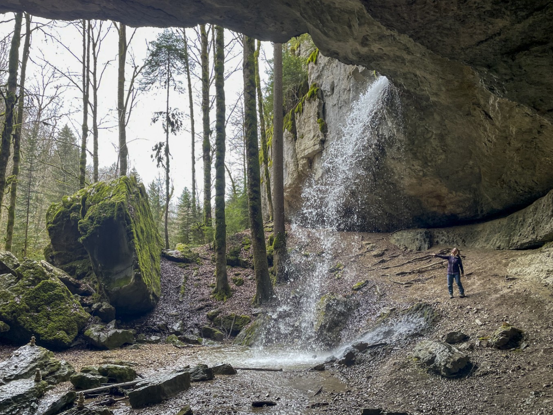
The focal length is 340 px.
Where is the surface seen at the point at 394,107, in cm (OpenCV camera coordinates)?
(371, -314, 1089)

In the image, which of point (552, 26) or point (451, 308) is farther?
point (451, 308)

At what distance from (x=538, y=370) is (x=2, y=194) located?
48.7 ft

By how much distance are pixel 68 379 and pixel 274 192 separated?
9.75m

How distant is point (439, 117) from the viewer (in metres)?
9.64

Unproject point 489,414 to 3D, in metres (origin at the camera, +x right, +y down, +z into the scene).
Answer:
(2.55, 2.49, 4.07)

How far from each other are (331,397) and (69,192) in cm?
2555

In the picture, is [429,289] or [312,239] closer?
[429,289]

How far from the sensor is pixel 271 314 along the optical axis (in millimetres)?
10939

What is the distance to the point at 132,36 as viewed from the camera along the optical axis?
63.4ft

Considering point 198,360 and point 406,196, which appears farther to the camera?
point 406,196

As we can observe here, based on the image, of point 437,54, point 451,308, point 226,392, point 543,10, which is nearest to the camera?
point 543,10

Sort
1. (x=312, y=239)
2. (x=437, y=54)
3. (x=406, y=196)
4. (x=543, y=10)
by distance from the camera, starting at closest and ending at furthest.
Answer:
(x=543, y=10) → (x=437, y=54) → (x=406, y=196) → (x=312, y=239)

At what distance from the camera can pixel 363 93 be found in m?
13.7

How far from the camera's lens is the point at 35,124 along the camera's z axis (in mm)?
20182

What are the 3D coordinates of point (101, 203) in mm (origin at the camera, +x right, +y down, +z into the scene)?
(-5905, -138, 11451)

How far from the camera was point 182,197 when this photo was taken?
76.9 ft

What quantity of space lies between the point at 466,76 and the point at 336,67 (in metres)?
8.41

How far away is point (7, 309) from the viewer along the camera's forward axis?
331 inches

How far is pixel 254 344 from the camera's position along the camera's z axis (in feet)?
32.5

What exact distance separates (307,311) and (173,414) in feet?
22.7

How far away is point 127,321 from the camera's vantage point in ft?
36.3

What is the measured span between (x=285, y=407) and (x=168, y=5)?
714cm
